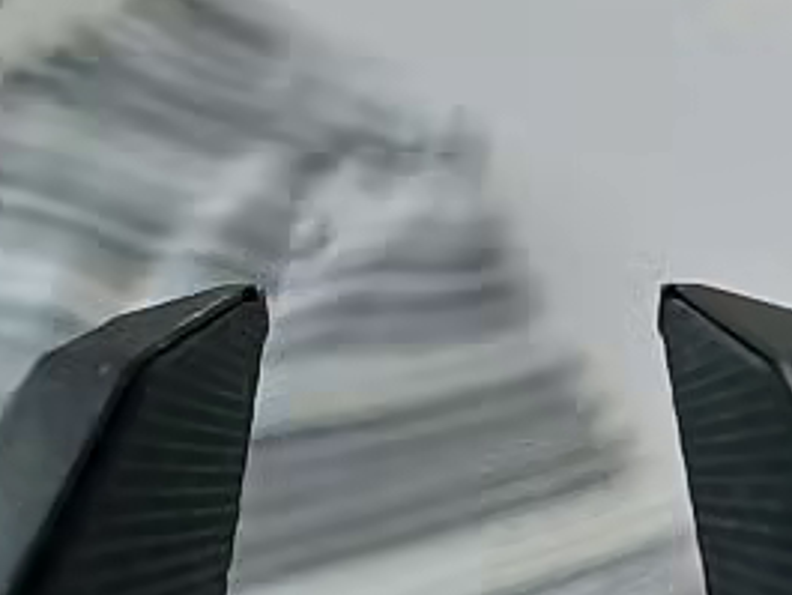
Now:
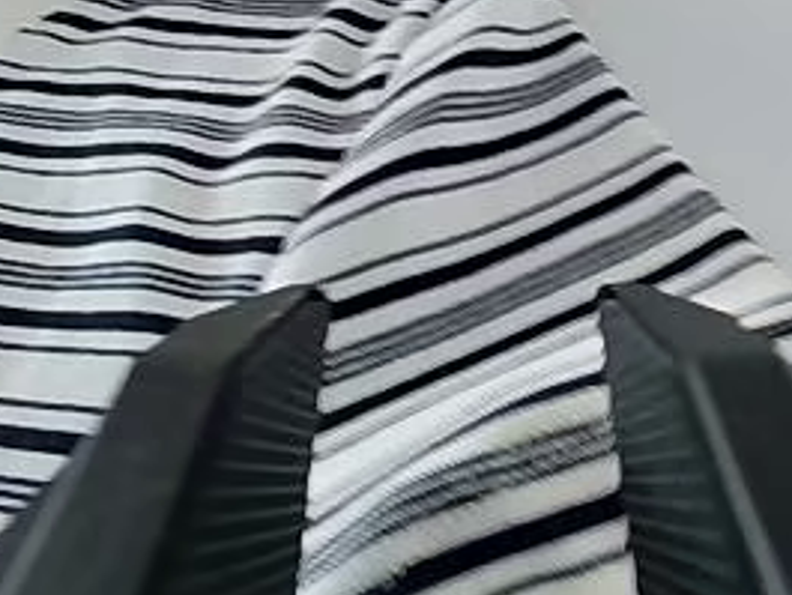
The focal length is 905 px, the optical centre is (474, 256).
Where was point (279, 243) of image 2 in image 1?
hidden
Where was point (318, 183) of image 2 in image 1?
hidden
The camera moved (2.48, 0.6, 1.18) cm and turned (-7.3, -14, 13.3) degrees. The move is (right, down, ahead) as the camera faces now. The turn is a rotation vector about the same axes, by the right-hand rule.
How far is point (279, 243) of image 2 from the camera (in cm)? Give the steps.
Match in image 1: hidden, so can't triangulate
Depth: about 14.1 cm
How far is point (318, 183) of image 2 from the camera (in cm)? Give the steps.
Match in image 1: hidden, so can't triangulate
Depth: about 14.5 cm
